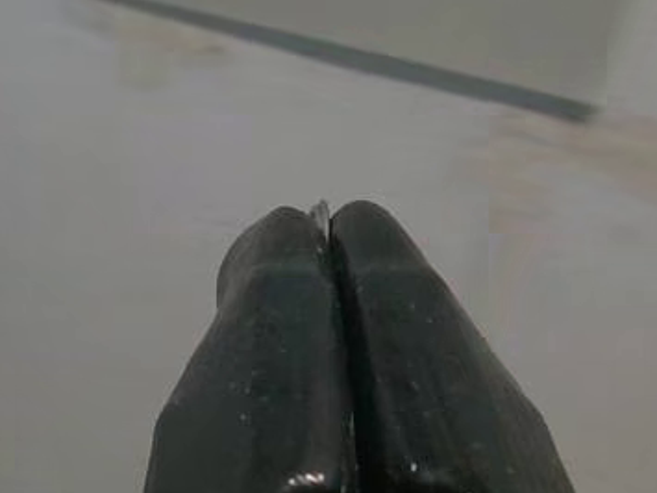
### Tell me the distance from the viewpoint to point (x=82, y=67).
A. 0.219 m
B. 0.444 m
B. 0.444 m

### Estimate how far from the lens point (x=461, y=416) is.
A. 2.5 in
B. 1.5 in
A. 2.5 in

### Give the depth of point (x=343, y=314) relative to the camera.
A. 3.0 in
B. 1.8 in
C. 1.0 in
A. 3.0 in

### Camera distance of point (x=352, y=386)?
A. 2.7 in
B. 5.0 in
A. 2.7 in

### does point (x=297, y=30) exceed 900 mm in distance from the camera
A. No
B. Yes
A. No

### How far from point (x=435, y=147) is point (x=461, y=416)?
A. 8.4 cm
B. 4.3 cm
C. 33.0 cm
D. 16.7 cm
C. 33.0 cm

